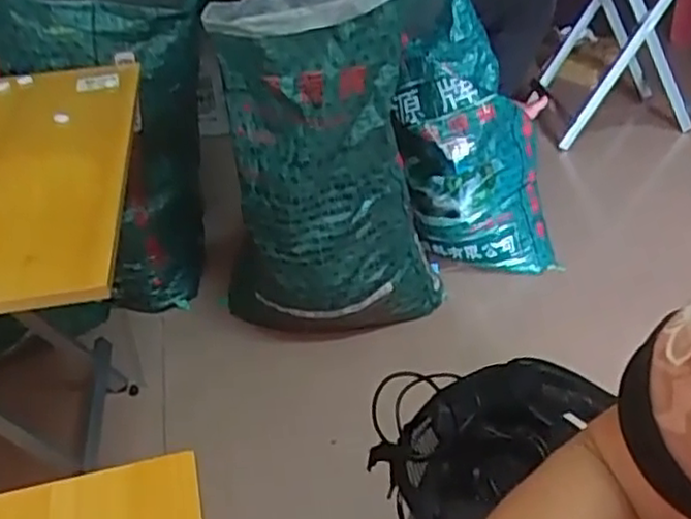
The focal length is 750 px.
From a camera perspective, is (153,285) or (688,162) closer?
(153,285)

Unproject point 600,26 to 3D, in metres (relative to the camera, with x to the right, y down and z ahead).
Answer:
(0.677, -0.618, 1.977)

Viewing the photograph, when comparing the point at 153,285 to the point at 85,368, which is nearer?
the point at 85,368

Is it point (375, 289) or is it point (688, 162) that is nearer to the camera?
point (375, 289)

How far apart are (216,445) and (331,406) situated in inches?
7.33

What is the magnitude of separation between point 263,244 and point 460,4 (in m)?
0.468

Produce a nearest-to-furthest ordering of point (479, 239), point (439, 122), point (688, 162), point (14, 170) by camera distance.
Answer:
point (14, 170) < point (439, 122) < point (479, 239) < point (688, 162)

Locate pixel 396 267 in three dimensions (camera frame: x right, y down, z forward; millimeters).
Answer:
(86, 13, 1266)

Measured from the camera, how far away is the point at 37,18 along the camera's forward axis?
1043 mm

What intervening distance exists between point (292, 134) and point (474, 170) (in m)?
0.359

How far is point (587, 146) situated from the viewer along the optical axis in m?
1.748

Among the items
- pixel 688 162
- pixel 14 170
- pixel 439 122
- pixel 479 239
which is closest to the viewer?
pixel 14 170

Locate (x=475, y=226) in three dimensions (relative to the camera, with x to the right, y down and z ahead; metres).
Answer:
(0.233, -0.058, 1.334)

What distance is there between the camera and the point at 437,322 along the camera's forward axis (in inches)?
52.93

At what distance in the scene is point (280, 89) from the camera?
3.397ft

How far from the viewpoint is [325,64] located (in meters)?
0.994

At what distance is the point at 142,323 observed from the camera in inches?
51.21

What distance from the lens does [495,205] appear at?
52.09 inches

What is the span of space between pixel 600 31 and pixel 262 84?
1.282 meters

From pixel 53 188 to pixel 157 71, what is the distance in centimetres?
24.6

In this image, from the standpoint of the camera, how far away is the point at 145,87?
1149 mm

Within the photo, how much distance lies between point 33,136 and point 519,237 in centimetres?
83.0

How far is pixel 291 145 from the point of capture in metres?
1.068
